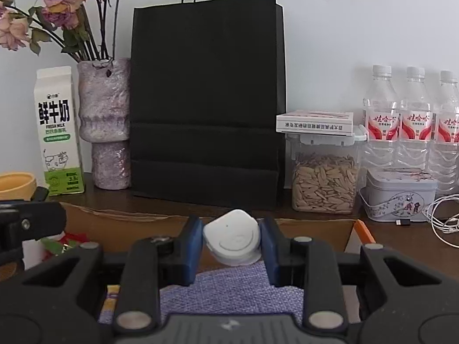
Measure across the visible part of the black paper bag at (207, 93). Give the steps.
True size ≈ 32.7 cm
Opposite edges: (207, 0), (207, 204)
Size in the image = 204 - 0 = 204 px
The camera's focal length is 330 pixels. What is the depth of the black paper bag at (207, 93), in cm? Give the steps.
Distance = focal length * true size / size in the image = 330 * 32.7 / 204 = 52.9 cm
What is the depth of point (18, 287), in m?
0.058
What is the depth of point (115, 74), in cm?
53.2
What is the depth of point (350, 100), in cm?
54.4
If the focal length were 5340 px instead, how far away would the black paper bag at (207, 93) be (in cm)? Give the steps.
Distance = focal length * true size / size in the image = 5340 * 32.7 / 204 = 856.0 cm
